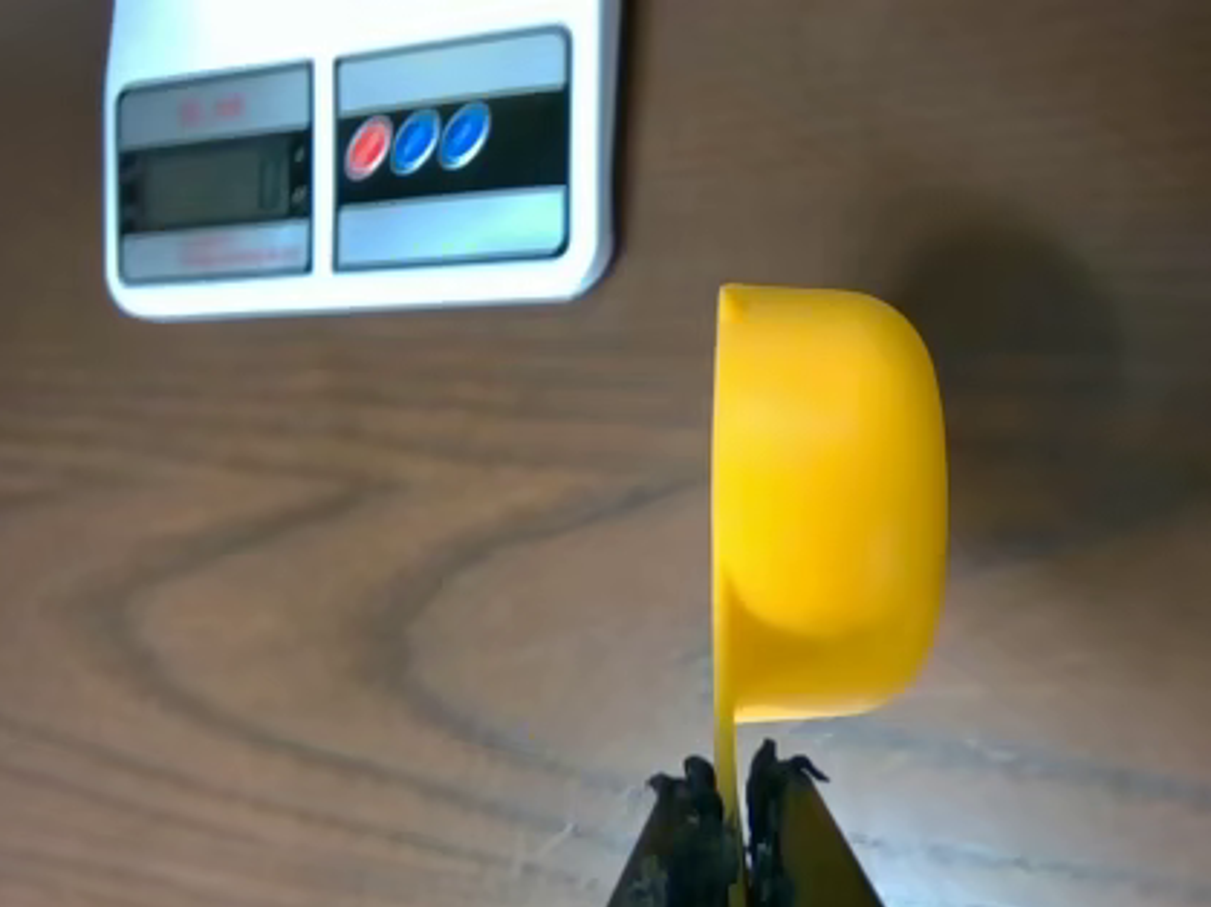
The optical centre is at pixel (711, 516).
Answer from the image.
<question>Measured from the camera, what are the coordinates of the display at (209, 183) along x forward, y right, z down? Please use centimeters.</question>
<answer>(25.1, -13.5, -8.9)</answer>
